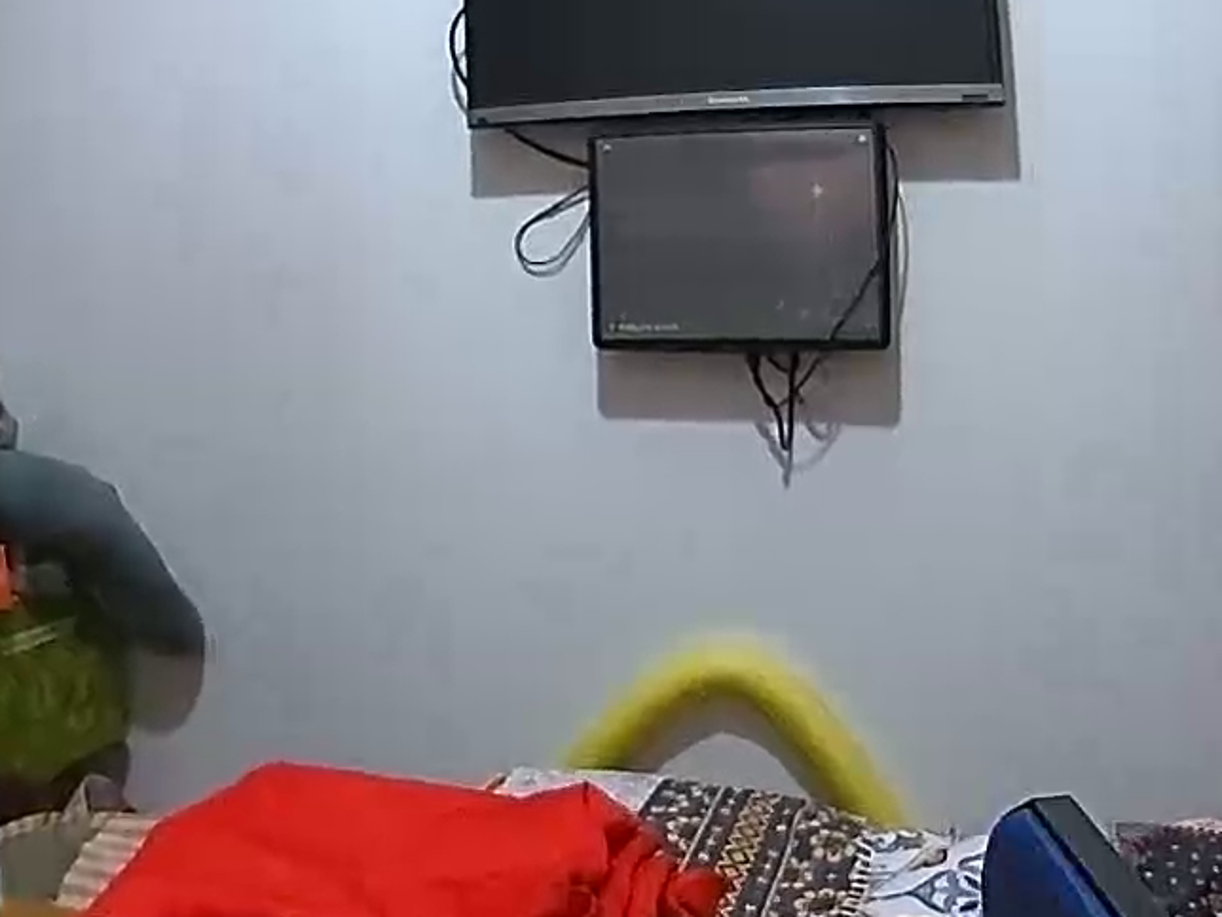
Is the smaller screen seen at (742, 243) more than 30 cm wide, edge to edge? Answer yes or no.
=> Yes.
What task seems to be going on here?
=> It looks like cloth or laundry is being handled, perhaps sorted or folded, though the exact task isn't clear.
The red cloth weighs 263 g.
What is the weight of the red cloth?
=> The red cloth weighs 263 g.
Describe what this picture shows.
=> A pale wall holds a dark television above a smaller dark panel with dangling cables, while red and patterned cloths, a blue and black object and a curved yellow shape are below, and part of a person or figure in dark and green is at the left.
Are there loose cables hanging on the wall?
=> Yes, there are.
